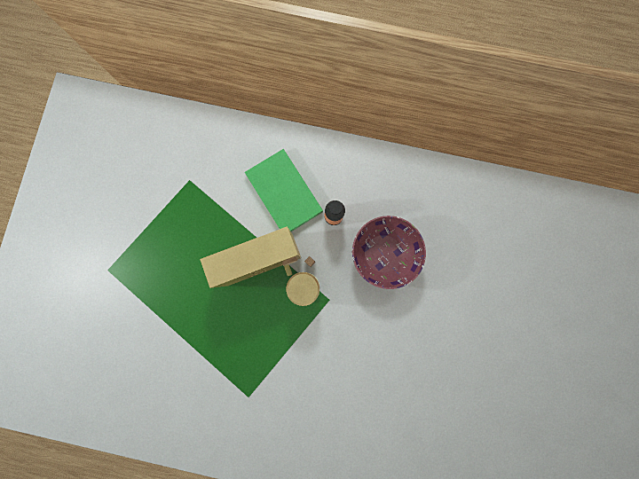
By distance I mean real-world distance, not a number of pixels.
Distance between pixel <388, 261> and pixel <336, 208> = 0.209 metres
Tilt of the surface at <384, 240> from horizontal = 1 degree
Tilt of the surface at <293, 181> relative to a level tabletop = 0 degrees
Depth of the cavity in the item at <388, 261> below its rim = 0.069 metres
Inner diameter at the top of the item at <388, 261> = 0.166 metres
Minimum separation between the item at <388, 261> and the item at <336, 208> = 0.049 metres
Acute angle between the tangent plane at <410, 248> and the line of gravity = 37 degrees
